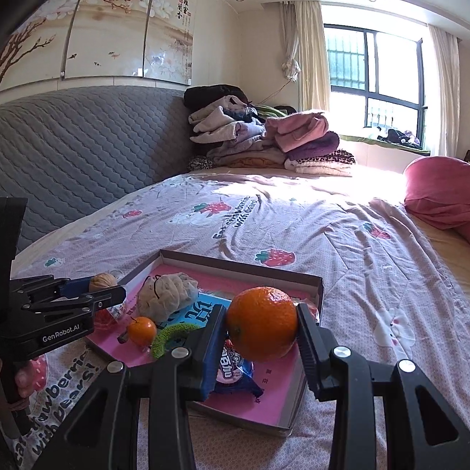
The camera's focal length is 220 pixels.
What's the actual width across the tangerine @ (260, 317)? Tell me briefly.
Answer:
My estimate is 3.3 cm.
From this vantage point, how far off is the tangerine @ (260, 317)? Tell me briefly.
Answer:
It's roughly 9.7 cm from the lens.
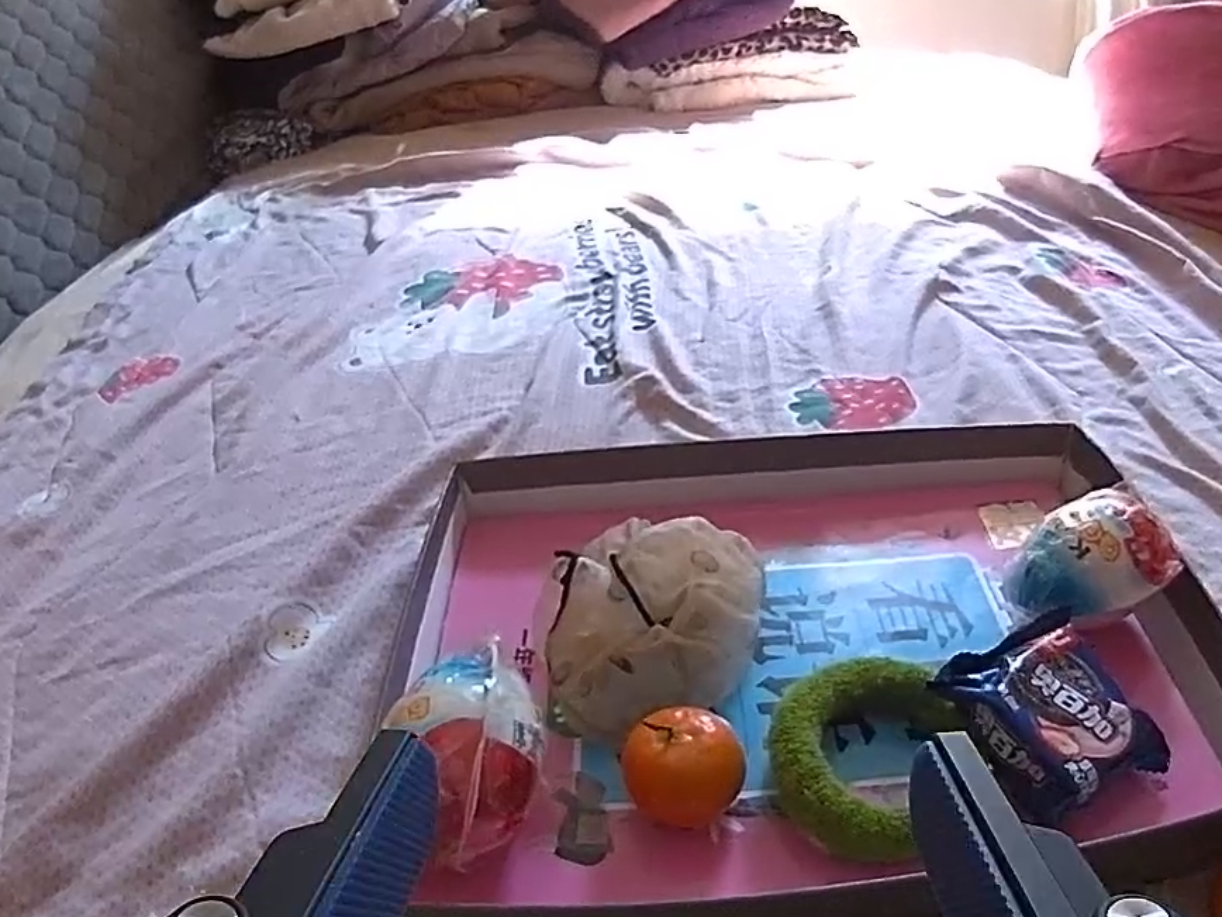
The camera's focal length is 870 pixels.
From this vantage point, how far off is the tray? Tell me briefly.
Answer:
It's roughly 37.9 cm from the lens.
